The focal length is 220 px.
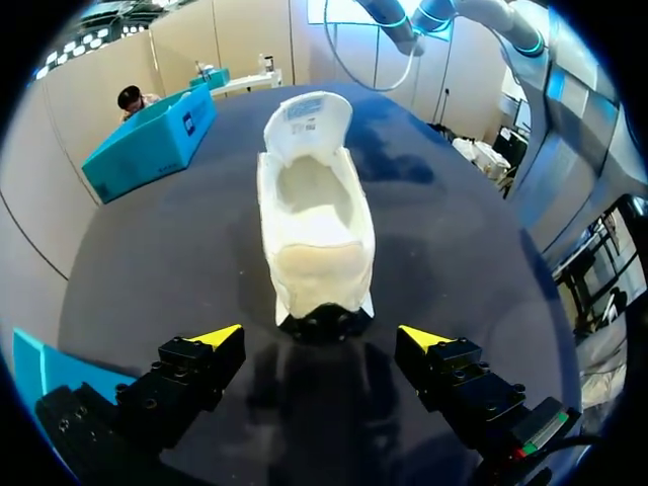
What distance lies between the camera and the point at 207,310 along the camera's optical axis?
0.672 ft

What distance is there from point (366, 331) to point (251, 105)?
0.769 m

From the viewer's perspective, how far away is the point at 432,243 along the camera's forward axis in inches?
10.01

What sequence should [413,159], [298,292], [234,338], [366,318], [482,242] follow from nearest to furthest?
[234,338] → [298,292] → [366,318] → [482,242] → [413,159]

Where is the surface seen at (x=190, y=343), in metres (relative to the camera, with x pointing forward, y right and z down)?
(0.069, -0.053, 0.039)

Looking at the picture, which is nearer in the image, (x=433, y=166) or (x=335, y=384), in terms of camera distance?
(x=335, y=384)

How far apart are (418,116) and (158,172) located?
99.61 inches

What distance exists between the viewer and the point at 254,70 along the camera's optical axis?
1527 mm

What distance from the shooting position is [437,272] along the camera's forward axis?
0.752 feet

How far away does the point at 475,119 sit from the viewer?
1723 millimetres

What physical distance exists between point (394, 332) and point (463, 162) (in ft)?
1.388

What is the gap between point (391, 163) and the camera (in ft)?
1.178

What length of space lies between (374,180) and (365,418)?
0.322 m

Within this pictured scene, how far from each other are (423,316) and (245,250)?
0.218 meters

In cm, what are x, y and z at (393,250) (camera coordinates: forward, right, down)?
(24.9, 8.6, 0.3)

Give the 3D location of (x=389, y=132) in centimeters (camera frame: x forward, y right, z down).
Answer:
(44.3, 16.2, -27.9)

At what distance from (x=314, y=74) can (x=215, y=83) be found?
0.979 m

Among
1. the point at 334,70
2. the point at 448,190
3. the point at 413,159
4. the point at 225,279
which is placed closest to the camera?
the point at 225,279

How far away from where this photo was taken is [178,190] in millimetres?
330

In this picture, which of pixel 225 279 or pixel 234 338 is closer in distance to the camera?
pixel 234 338

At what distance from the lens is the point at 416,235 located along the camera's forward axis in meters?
0.262

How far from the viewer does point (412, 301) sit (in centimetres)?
21.1

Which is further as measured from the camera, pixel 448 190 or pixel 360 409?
pixel 448 190
